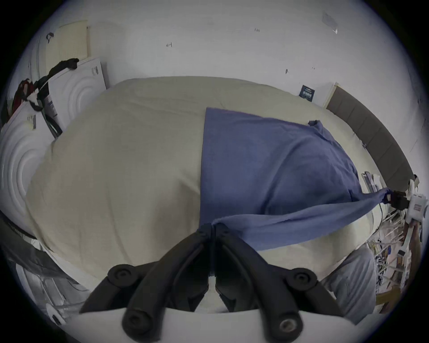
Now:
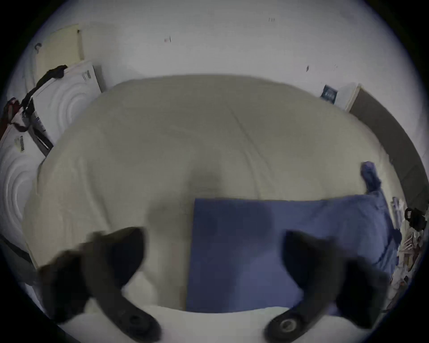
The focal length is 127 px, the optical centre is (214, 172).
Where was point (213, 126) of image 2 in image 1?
[209, 108]
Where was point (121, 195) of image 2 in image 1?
[155, 138]
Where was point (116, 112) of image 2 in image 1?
[134, 100]
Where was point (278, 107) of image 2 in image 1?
[254, 100]
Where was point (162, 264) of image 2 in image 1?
[184, 165]
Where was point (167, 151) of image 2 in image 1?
[183, 118]
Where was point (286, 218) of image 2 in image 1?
[253, 148]
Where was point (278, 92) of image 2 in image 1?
[256, 91]
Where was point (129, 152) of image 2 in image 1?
[157, 119]
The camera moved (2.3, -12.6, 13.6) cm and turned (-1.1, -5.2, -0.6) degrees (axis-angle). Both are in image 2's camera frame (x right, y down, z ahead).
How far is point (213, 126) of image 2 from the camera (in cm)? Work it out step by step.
In image 1: (209, 108)
Lens distortion: too large to triangulate
Estimated depth ≈ 25.5 cm
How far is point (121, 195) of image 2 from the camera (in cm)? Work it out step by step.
In image 1: (155, 138)
Lens distortion: too large to triangulate
Estimated depth ≈ 15.7 cm
